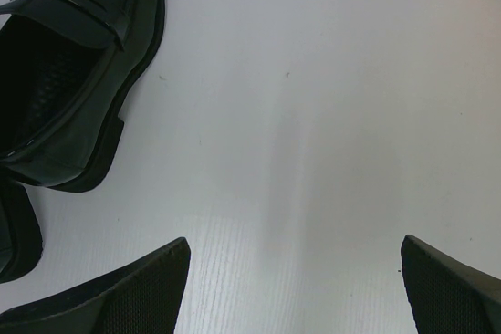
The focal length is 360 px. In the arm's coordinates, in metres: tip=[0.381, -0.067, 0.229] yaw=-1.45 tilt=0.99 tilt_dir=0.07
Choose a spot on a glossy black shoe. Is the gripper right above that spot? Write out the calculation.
Glossy black shoe: at (78, 38)
Spot straight below the gripper: (280, 240)
Error right in the image ≈ -0.162 m
Error up in the image ≈ 0.161 m
Image right, in the arm's axes = (cos(yaw), sin(yaw)) = (cos(-1.45), sin(-1.45)) = (0.121, -0.993)
Image up, in the arm's axes = (-sin(yaw), cos(yaw)) = (0.993, 0.121)
Move = error right × image right + error up × image up = -0.162 × (0.121, -0.993) + 0.161 × (0.993, 0.121) = (0.140, 0.180) m
New position = tip + move = (0.381, -0.067) + (0.140, 0.180) = (0.521, 0.113) m
Distance to move = √(0.140² + 0.180²) = 0.228 m
Lined up (within 0.02 m)? 0.228 ≥ 0.02, so no
